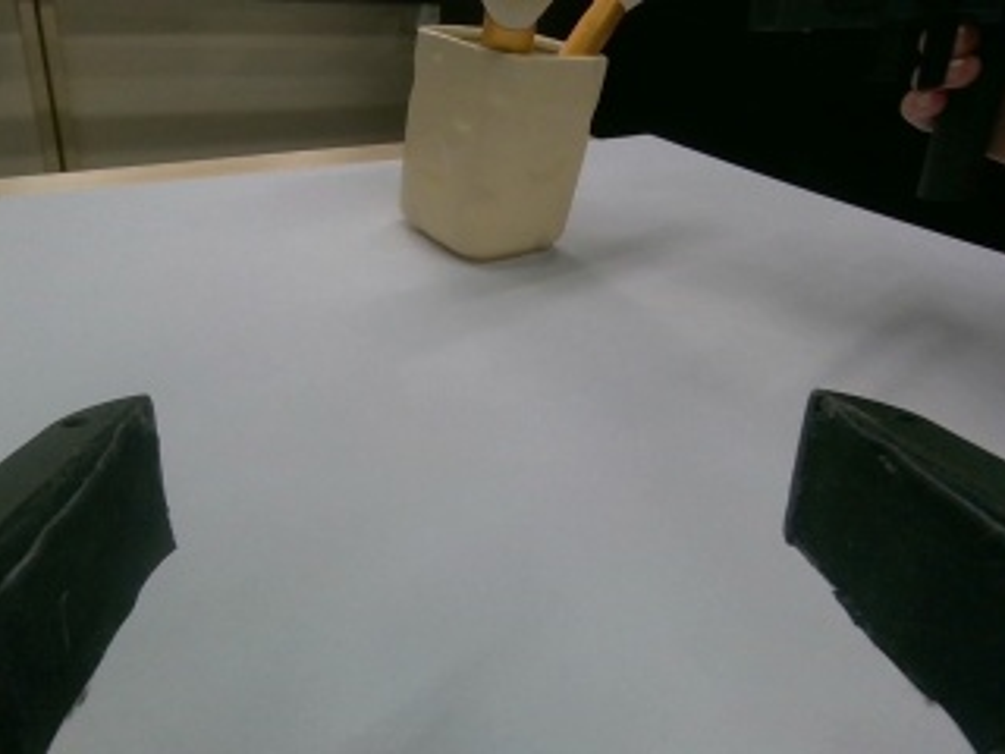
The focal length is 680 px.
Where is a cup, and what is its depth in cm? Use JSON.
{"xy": [497, 149], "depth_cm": 34.1}
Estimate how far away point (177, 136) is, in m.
1.502
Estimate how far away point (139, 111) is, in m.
1.422
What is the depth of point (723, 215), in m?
0.508
